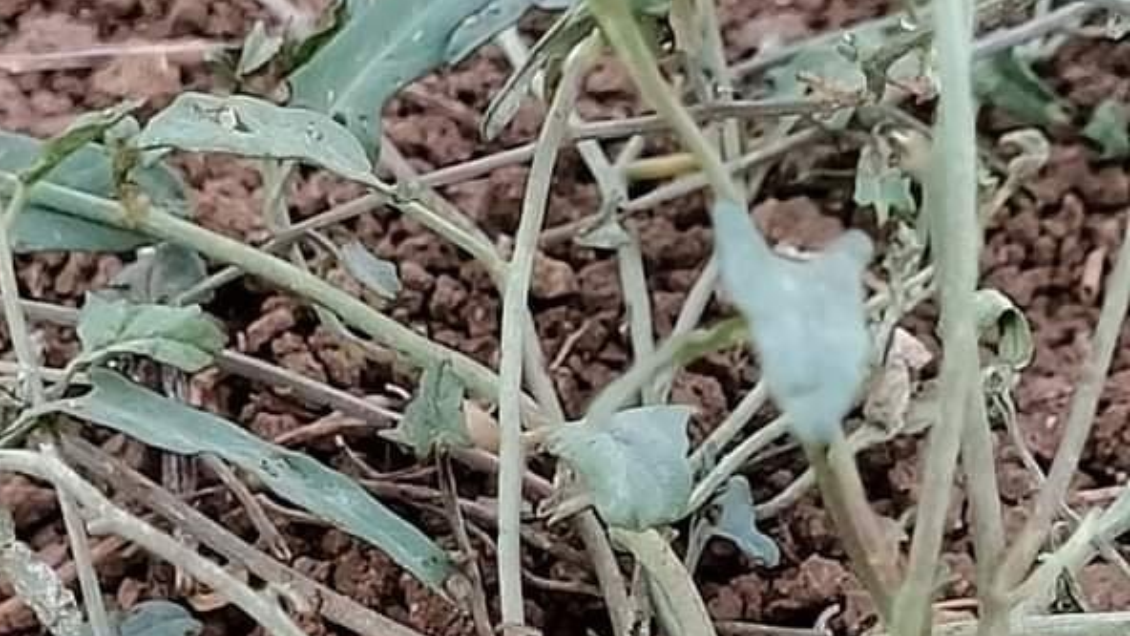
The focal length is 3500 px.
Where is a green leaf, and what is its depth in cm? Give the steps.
Location: (264, 468)
Endpoints: (92, 388), (451, 564)
Span in the image = √((451 - 92)² + (564 - 388)²) = 400 px
True span ≈ 3.2 cm
Depth = focal length × true span / span in the image = 3500 × 3.2 / 400 = 28.0 cm
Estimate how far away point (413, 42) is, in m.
0.29
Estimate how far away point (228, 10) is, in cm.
36.5
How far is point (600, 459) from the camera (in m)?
0.25
